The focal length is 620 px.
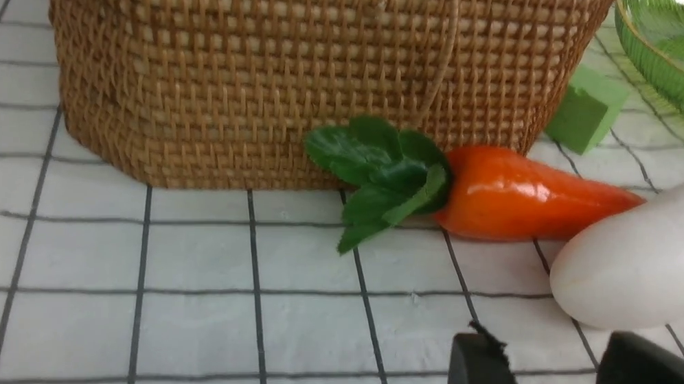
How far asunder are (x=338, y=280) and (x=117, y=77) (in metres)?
0.130

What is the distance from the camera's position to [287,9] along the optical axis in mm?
249

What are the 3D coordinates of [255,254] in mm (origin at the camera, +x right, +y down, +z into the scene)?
(-39, 28, 277)

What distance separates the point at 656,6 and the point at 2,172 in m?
0.499

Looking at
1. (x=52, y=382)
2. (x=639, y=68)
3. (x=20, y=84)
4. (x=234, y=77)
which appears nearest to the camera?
(x=52, y=382)

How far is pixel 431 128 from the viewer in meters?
0.306

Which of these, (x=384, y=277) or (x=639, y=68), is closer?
(x=384, y=277)

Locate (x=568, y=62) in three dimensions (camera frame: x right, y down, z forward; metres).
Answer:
(0.107, -0.061, 0.306)

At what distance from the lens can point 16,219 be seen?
264mm

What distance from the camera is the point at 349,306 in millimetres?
267

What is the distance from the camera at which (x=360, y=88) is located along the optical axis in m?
0.279

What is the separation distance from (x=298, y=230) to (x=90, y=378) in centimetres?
11.4

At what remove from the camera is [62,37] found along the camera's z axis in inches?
10.85

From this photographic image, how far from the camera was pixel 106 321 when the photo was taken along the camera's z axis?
0.236 metres

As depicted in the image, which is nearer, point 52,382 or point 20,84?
point 52,382

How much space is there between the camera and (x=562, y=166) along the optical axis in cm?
37.5

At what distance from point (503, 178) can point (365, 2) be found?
0.100m

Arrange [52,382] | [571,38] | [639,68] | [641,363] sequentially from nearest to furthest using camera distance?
[641,363], [52,382], [571,38], [639,68]

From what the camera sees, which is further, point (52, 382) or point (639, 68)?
point (639, 68)

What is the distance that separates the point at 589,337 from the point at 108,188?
0.756 feet

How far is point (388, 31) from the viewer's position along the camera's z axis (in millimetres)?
266

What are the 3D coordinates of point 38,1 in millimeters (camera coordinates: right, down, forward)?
(-194, -122, 394)

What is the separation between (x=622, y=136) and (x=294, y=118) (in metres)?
0.242
